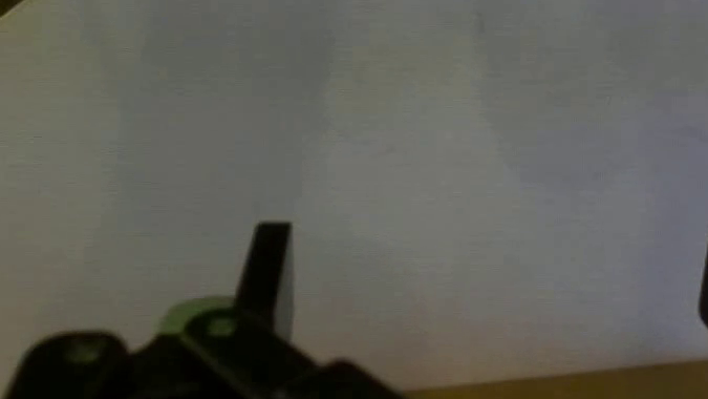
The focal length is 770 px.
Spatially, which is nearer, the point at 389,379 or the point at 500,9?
the point at 500,9

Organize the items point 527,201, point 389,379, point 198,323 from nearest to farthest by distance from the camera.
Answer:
point 198,323 → point 527,201 → point 389,379

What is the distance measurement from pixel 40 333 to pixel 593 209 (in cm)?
42.2

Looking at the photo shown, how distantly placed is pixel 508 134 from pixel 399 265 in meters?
0.123

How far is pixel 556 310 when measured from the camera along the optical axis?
0.566 metres

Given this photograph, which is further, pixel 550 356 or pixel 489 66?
pixel 550 356

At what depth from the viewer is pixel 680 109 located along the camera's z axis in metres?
0.499

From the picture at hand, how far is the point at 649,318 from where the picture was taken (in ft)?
1.851

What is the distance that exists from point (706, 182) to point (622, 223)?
6.1 cm

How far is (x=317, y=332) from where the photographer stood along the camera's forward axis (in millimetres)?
586

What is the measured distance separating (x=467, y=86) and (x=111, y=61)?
0.237m

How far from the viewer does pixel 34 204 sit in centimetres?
55.7

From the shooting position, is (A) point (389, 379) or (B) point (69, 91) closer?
(B) point (69, 91)

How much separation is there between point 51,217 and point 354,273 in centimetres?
22.2

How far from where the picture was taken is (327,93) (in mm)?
509

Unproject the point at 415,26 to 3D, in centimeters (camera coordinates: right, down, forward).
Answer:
(4.0, -11.1, 48.7)

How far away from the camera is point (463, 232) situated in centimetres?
54.5

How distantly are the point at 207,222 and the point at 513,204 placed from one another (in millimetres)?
217

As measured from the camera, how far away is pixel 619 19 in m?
0.477

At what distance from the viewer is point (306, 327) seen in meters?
0.584

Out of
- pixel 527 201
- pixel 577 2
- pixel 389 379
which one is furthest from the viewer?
pixel 389 379

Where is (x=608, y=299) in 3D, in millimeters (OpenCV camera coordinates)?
(183, 71, 560)

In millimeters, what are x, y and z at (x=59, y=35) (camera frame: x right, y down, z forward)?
(-195, -109, 504)
